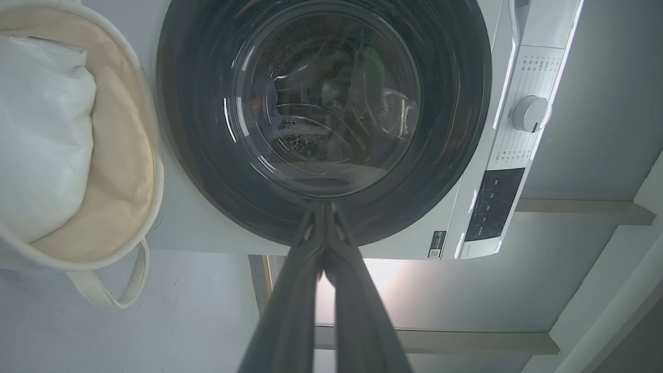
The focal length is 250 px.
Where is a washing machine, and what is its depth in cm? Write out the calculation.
Location: (364, 102)
Edges: (164, 129), (544, 129)
Span in the image = 544 − 164 = 380 px
True span ≈ 64.0 cm
Depth = focal length × true span / span in the image = 250 × 64.0 / 380 = 42.1 cm
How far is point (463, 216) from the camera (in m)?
0.494
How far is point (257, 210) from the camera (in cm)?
47.1
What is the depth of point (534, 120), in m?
0.430
